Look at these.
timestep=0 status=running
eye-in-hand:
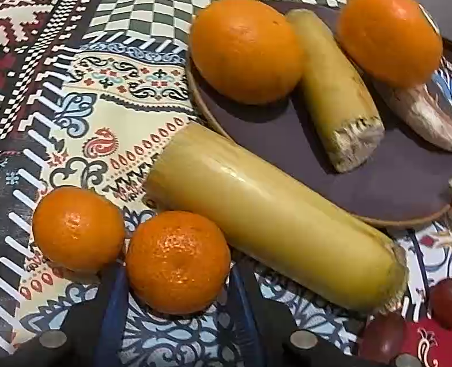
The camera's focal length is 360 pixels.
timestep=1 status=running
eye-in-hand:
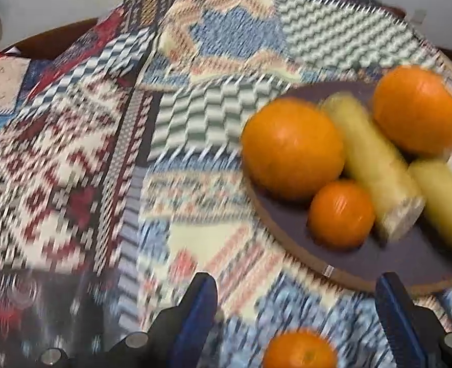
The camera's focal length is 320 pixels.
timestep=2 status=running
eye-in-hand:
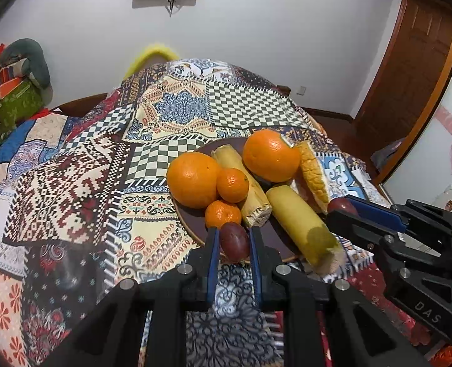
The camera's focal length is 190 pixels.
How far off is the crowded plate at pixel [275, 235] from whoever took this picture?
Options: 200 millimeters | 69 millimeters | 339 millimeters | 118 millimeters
200 millimeters
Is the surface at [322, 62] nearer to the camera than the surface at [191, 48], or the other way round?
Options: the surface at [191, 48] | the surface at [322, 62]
the surface at [191, 48]
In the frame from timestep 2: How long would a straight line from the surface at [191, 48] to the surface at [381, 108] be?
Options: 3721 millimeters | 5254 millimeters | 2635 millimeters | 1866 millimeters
1866 millimeters
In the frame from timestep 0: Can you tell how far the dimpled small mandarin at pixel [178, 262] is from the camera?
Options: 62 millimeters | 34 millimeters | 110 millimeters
110 millimeters
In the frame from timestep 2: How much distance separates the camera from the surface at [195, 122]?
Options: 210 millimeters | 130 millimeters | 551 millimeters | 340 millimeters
340 millimeters
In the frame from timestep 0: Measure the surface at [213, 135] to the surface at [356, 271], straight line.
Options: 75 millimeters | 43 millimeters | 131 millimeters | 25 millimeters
75 millimeters
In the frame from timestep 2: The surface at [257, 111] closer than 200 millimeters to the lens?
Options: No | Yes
No
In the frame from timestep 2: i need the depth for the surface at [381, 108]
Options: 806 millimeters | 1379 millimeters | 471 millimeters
1379 millimeters
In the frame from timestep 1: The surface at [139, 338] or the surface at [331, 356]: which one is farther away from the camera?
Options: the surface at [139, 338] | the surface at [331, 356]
the surface at [331, 356]
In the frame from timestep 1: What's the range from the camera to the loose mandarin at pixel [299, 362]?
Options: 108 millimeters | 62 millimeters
108 millimeters
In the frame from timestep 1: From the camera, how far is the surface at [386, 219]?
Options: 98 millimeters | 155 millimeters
155 millimeters
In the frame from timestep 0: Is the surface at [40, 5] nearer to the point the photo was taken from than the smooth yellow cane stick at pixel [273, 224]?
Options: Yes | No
No
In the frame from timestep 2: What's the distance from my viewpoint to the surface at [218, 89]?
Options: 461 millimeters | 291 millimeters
461 millimeters
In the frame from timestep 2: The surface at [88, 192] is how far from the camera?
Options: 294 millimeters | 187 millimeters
187 millimeters
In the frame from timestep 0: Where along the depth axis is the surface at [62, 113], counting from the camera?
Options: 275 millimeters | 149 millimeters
149 millimeters
